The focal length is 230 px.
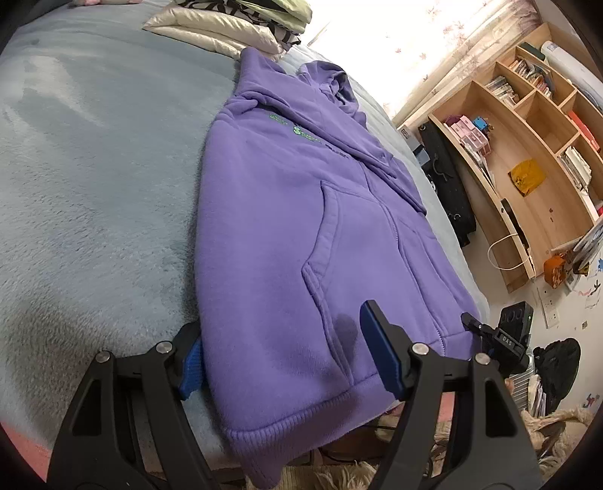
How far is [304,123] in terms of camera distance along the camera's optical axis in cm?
32.9

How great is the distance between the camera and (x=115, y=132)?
0.127 m

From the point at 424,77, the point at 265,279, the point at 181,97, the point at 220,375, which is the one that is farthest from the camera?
the point at 424,77

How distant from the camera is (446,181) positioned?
137.6cm

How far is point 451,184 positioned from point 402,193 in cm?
123.1

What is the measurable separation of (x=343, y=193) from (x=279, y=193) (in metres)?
0.102

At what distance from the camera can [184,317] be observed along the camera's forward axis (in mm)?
110

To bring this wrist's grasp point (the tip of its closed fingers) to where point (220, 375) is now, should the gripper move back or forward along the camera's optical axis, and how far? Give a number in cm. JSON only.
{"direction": "back", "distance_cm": 4.5}

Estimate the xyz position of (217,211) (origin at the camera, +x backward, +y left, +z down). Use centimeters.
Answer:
(-14.0, 5.3, -1.9)

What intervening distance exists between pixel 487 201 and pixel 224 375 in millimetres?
1851

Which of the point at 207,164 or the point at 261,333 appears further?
the point at 207,164

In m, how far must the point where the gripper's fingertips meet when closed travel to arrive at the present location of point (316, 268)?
0.043

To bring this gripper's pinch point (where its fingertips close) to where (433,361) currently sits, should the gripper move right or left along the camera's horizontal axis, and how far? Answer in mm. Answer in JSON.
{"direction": "right", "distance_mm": 50}

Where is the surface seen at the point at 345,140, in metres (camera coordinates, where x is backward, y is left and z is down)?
(-0.390, -0.081, -0.182)

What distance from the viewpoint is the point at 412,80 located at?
1.456 meters

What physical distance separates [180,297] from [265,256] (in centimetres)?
5.9

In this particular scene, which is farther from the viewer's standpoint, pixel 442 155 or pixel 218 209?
pixel 442 155

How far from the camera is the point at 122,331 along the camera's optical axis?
83mm

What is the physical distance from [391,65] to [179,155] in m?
2.039

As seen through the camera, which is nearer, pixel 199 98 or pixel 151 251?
pixel 151 251

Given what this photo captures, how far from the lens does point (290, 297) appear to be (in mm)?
137

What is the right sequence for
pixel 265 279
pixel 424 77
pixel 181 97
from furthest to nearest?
pixel 424 77
pixel 181 97
pixel 265 279

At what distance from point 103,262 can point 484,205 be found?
1.920 metres

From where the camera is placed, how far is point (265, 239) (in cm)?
15.3

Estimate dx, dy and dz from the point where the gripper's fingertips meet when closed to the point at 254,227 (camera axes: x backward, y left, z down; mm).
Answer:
(-21, 31, -43)

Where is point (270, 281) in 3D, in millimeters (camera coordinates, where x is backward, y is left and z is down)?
(-135, 18, 24)

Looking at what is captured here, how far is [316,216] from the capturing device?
21.4cm
